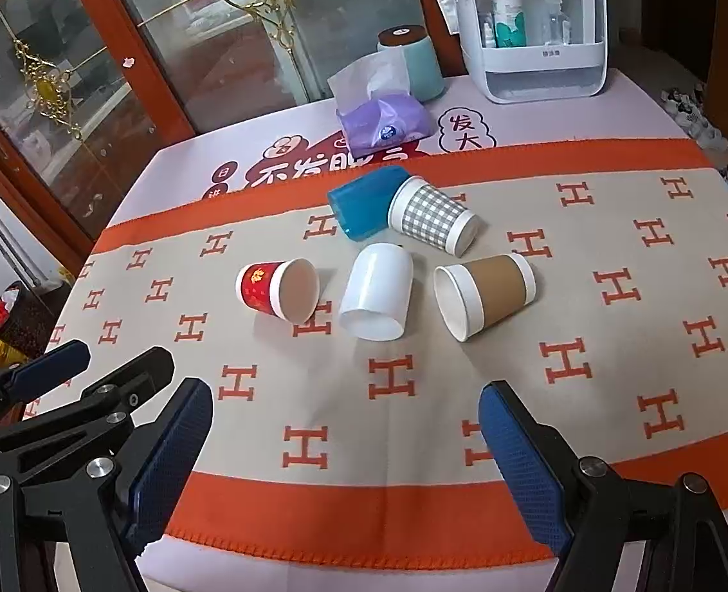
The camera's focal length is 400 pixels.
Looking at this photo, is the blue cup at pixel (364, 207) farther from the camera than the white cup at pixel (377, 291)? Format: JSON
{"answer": true}
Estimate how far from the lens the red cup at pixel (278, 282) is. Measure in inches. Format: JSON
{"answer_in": 16.1}
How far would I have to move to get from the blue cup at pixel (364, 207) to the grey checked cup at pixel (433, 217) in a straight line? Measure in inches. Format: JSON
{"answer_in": 3.8}
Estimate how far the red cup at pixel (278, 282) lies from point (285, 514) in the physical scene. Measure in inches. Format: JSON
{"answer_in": 9.3}
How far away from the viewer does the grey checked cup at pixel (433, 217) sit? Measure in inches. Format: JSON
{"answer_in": 16.9}
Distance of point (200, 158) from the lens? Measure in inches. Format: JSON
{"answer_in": 31.1}
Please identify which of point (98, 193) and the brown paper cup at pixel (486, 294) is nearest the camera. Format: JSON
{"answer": "brown paper cup at pixel (486, 294)"}
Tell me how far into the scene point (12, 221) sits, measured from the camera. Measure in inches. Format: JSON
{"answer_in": 41.1}
